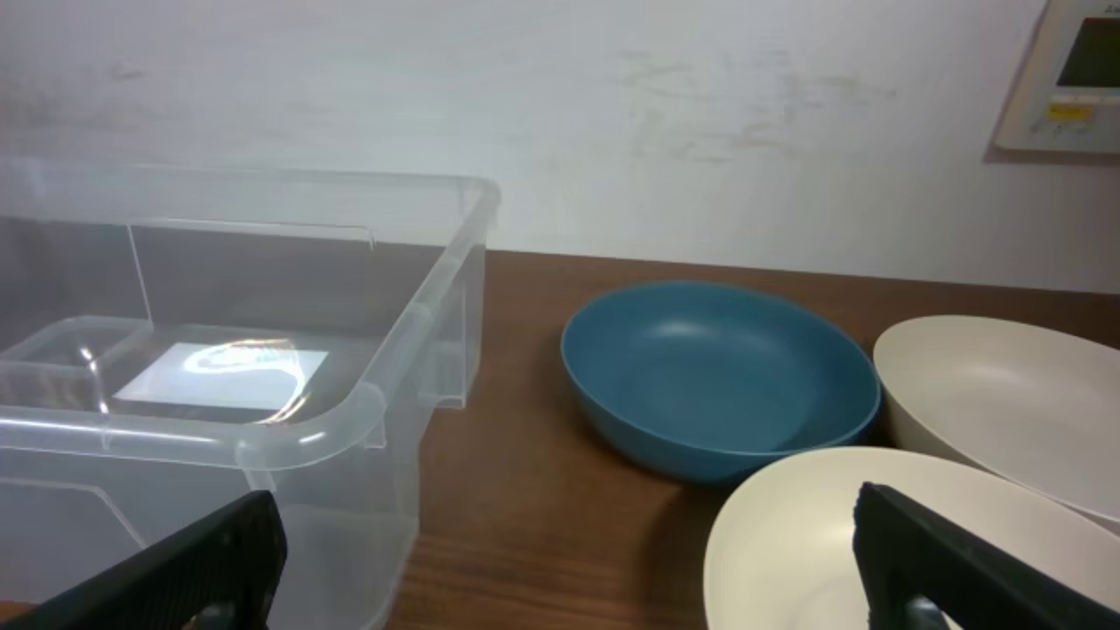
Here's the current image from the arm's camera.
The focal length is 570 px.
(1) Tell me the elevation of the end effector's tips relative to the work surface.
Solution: 17.3 cm
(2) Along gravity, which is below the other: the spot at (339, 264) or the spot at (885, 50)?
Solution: the spot at (339, 264)
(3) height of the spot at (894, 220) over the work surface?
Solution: 6.2 cm
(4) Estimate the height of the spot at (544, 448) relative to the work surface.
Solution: 0.0 cm
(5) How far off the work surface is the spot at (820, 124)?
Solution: 15.0 cm
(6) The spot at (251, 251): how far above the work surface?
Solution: 7.4 cm
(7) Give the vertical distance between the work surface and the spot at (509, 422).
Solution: 0.0 cm
